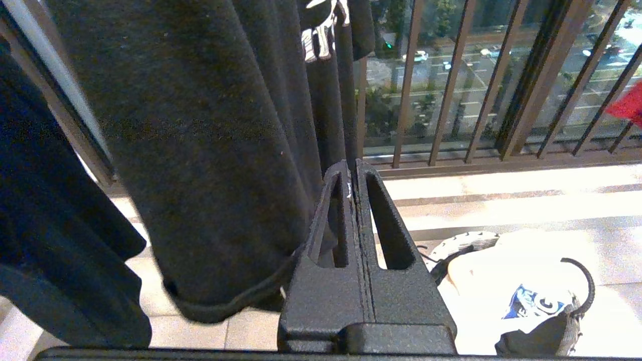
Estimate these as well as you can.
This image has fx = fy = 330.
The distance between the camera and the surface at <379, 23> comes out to 851 mm.
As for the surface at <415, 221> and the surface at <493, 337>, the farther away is the surface at <415, 221>.
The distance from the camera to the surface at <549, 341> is 718 mm.
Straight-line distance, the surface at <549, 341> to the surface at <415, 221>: 497 mm.
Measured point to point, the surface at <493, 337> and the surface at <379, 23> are 809 mm apart.
